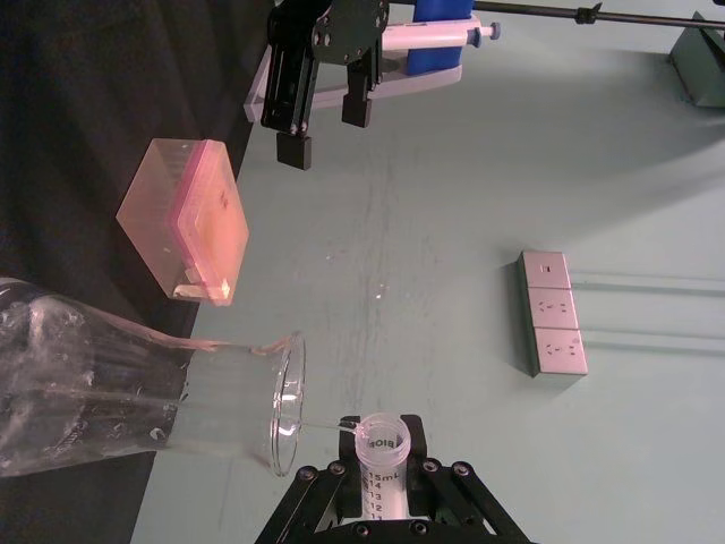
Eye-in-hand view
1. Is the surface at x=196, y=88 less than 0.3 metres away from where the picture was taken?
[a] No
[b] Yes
a
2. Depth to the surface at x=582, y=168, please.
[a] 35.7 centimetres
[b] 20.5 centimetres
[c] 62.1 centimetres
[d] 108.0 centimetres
d
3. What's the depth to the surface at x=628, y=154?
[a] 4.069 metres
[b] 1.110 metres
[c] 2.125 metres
b
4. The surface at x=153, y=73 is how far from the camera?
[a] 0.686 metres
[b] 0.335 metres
b
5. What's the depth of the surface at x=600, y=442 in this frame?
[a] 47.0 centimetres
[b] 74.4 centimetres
b
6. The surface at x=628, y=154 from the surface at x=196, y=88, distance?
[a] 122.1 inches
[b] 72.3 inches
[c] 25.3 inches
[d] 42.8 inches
d
